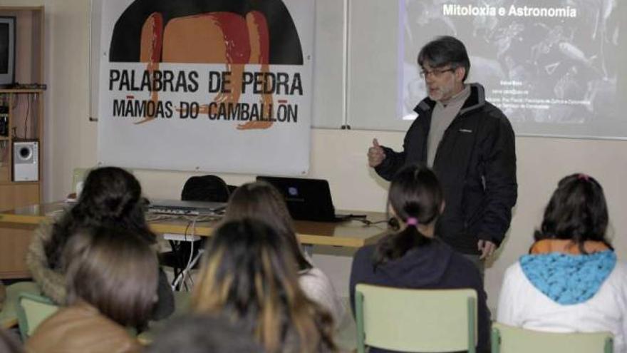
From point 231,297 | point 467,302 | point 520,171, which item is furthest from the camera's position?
point 520,171

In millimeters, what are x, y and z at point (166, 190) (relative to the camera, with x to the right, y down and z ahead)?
(-1058, 103, 6809)

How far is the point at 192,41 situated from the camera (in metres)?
6.60

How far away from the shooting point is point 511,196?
13.8 ft

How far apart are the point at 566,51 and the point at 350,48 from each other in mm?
1376

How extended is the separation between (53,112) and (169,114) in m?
1.05

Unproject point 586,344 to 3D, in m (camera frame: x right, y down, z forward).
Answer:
(0.78, 0.48, 2.71)

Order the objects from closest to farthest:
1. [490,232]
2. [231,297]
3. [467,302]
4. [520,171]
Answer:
[231,297] < [467,302] < [490,232] < [520,171]

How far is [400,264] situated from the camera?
3096 mm

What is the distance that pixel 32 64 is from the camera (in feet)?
23.4

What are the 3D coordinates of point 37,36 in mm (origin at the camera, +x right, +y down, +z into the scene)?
(-2067, -1051, 7086)

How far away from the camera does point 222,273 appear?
1.89m

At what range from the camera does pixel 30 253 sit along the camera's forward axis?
327 centimetres

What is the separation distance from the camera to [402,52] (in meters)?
6.07

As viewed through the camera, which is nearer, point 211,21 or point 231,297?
point 231,297

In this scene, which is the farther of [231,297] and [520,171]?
[520,171]

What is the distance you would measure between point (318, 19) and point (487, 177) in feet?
7.76

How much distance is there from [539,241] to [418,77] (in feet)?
10.1

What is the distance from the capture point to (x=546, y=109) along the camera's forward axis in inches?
227

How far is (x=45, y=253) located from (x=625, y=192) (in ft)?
12.1

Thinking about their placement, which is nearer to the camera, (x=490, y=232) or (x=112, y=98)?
(x=490, y=232)

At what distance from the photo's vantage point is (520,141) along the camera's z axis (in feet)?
19.2

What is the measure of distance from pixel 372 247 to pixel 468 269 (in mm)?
327
